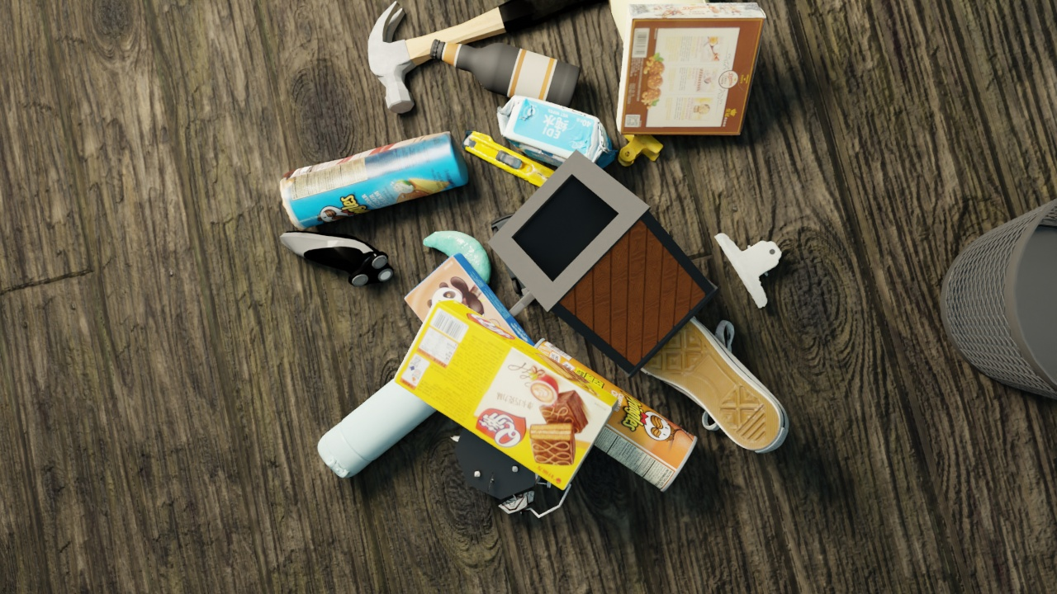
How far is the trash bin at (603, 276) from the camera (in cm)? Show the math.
Opposite edges: (535, 192), (676, 334)
Real size across the line of sight: about 22.0 cm
Size in the image = sqrt((676 - 535)^2 + (334 - 192)^2) = 200 px
Focal length: about 760 px
Distance = focal length * real size / size in the image = 760 * 22.0 / 200 = 83.6 cm
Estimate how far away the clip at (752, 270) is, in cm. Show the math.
Opposite edges: (719, 233), (765, 306)
Real size across the line of sight: about 10.3 cm
Size in the image = sqrt((765 - 719)^2 + (306 - 233)^2) = 86 px
Distance = focal length * real size / size in the image = 760 * 10.3 / 86 = 91.0 cm
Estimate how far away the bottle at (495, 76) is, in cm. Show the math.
Opposite edges: (431, 48), (574, 90)
Real size across the line of sight: about 18.3 cm
Size in the image = sqrt((574 - 431)^2 + (90 - 48)^2) = 149 px
Distance = focal length * real size / size in the image = 760 * 18.3 / 149 = 93.3 cm
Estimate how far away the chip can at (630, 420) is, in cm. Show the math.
Opposite edges: (535, 345), (694, 448)
Real size across the line of sight: about 22.5 cm
Size in the image = sqrt((694 - 535)^2 + (448 - 345)^2) = 189 px
Distance = focal length * real size / size in the image = 760 * 22.5 / 189 = 90.5 cm
